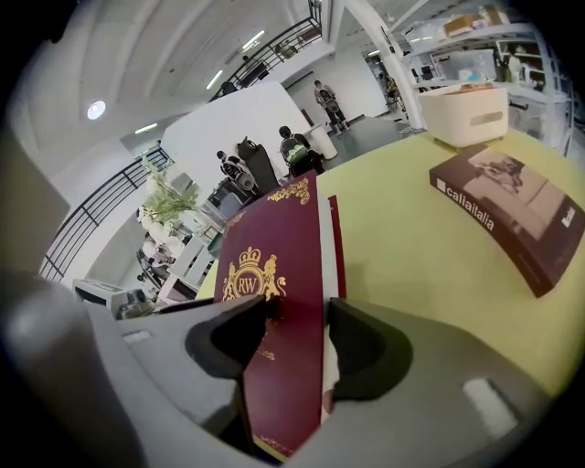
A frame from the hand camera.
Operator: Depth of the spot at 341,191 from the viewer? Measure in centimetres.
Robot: 34.6 centimetres
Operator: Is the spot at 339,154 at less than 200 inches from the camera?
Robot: yep
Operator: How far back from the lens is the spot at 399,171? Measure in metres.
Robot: 0.260 metres
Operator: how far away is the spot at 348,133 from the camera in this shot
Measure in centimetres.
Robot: 334.6 centimetres
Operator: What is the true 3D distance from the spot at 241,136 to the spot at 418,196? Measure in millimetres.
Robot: 3662 millimetres
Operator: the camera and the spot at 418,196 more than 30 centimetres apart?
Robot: nope
